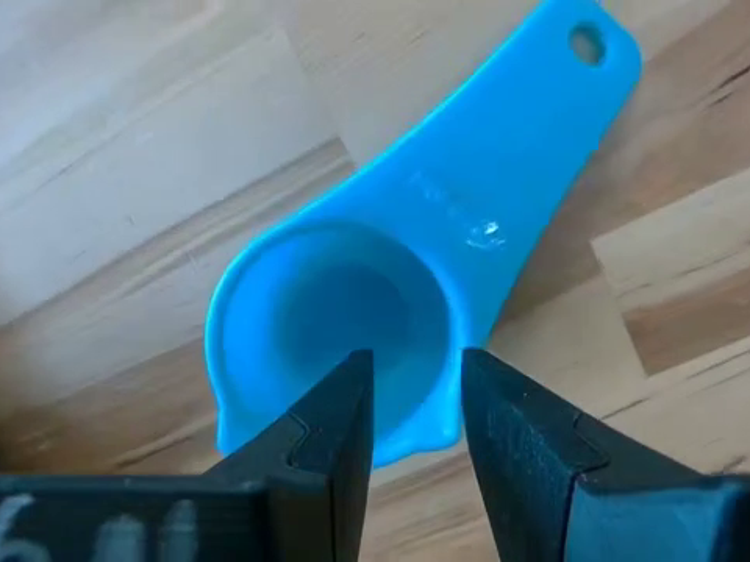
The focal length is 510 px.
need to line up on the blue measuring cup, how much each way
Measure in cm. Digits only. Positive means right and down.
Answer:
-0.9, -1.2
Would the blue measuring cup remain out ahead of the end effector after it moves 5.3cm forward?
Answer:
No
